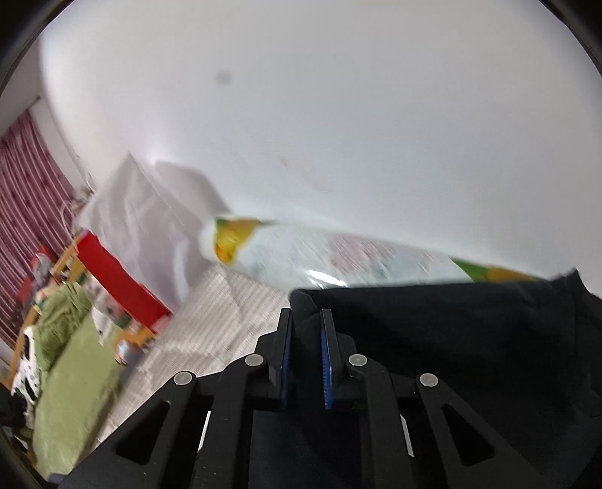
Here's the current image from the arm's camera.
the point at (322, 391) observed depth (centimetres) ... 7.5
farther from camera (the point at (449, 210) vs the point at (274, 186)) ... point at (274, 186)
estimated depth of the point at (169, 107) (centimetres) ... 17.3
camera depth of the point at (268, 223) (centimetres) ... 19.2
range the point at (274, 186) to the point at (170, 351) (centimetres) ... 18.4
